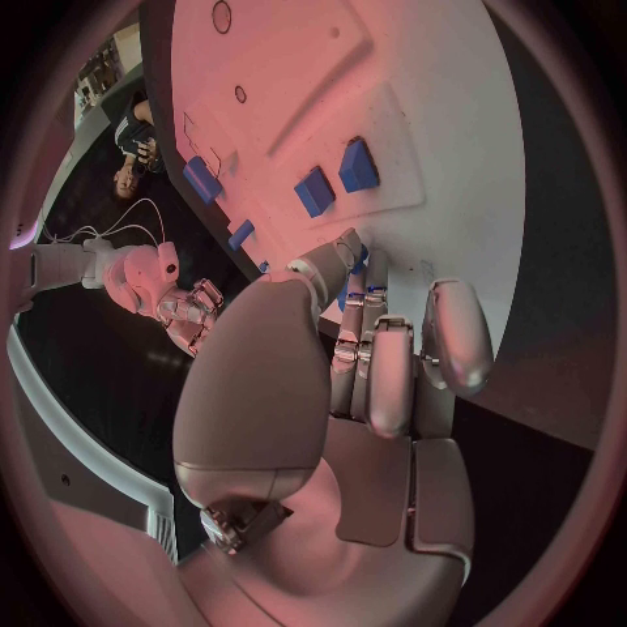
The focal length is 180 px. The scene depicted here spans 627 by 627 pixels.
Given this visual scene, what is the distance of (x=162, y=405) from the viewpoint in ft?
2.734

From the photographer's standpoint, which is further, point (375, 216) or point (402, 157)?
point (375, 216)

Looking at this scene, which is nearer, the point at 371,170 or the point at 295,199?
the point at 371,170

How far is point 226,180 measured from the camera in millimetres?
203

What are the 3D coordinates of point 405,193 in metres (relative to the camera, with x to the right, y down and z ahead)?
(0.051, -0.055, 0.084)

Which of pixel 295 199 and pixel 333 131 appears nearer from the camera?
pixel 333 131

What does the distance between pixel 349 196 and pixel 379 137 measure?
0.042 m

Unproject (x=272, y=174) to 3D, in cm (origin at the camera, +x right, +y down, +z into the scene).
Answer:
(-4.1, -10.5, 14.4)

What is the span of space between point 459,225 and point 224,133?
8.36 inches

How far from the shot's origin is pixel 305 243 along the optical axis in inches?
7.85

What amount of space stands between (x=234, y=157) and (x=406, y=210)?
0.181 metres

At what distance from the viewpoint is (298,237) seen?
7.80 inches

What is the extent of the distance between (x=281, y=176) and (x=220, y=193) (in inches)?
7.12

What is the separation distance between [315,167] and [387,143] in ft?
0.173

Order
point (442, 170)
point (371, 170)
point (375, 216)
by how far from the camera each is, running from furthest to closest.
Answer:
point (375, 216) → point (371, 170) → point (442, 170)

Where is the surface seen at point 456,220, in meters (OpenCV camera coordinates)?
(0.077, -0.041, 0.074)

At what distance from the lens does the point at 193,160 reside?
0.184 meters

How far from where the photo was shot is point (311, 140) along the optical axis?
3.69 inches

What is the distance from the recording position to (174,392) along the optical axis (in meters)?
0.871

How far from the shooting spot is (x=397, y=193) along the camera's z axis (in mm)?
87

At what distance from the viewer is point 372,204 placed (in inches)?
4.07

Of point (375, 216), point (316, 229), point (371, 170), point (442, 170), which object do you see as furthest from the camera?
point (316, 229)

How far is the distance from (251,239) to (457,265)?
282mm
